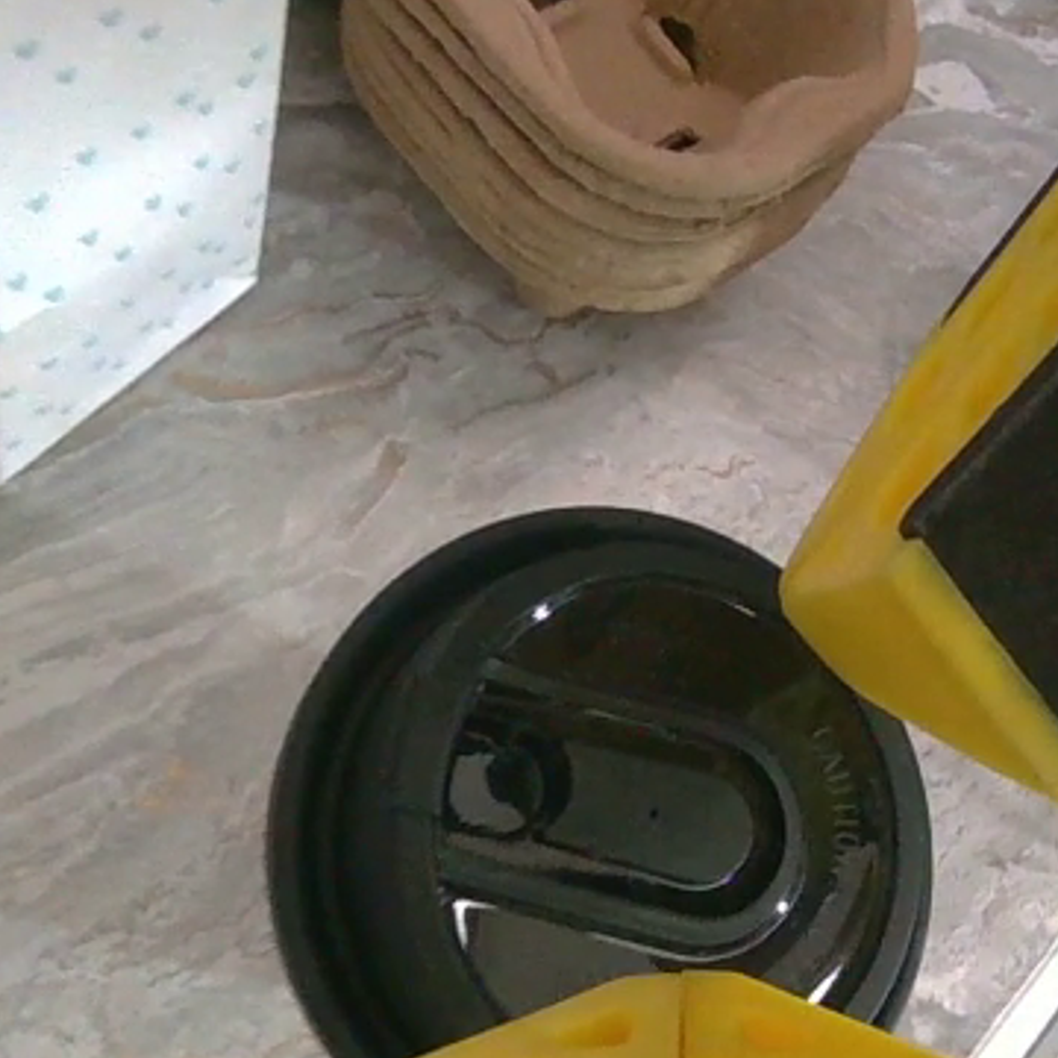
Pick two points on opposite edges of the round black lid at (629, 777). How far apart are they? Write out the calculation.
Actual size ≈ 7.8 cm
Endpoints: (270, 809), (912, 753)
Apparent size = √((912 - 270)² + (809 - 753)²) = 644 px
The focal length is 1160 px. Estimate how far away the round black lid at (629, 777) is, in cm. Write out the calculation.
Depth = focal length · actual size / apparent size = 1160 · 7.8 / 644 = 14.0 cm
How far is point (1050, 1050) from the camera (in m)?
0.29
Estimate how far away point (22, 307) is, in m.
0.19
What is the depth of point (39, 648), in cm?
23.0
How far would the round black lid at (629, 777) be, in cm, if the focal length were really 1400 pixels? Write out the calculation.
Depth = focal length · actual size / apparent size = 1400 · 7.8 / 644 = 17.0 cm
